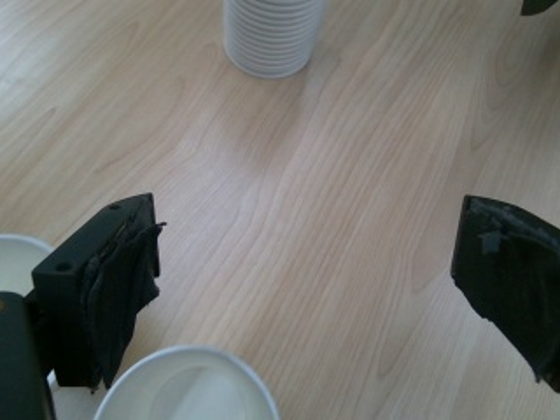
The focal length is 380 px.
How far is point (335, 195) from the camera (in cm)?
26.9
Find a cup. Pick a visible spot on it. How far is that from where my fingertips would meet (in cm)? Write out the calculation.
Where the fingertips would meet: at (301, 216), depth ≈ 11.2 cm
Cup: at (272, 27), depth ≈ 25.5 cm
Ahead = object depth - fingertip depth = 25.5 - 11.2 = 14.3 cm
Right of the fingertips ≈ -0.7 cm
Down from the fingertips ≈ -12.5 cm
Total distance = √(ahead² + right² + down²) = √(14.3² + (-0.7)² + (-12.5)²) = 19.0 cm
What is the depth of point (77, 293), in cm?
6.4
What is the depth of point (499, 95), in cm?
31.8
